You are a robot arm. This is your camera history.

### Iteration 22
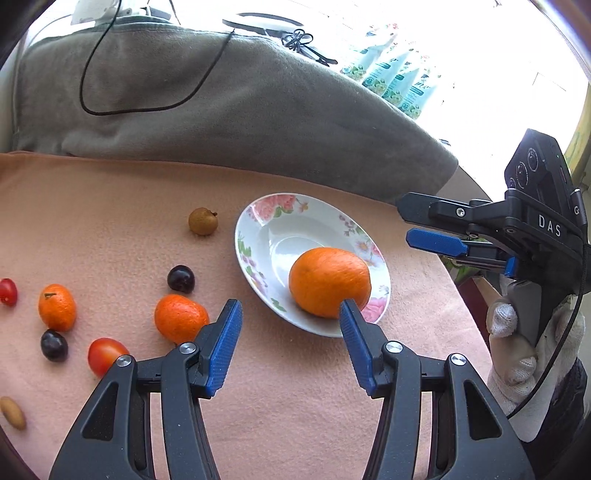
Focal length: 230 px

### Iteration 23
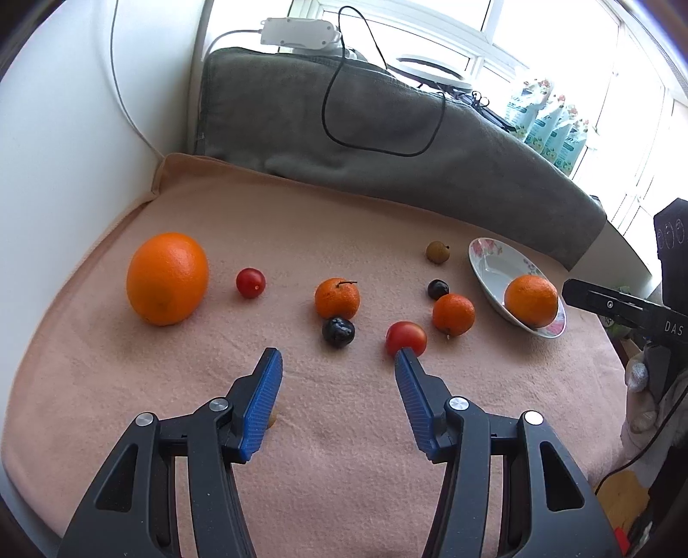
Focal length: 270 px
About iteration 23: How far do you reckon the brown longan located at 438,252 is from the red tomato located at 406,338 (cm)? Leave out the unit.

15.6

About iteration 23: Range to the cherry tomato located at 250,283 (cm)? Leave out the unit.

20.0

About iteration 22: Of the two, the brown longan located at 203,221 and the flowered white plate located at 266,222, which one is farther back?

flowered white plate

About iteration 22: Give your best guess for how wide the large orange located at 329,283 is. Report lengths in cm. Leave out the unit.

6.9

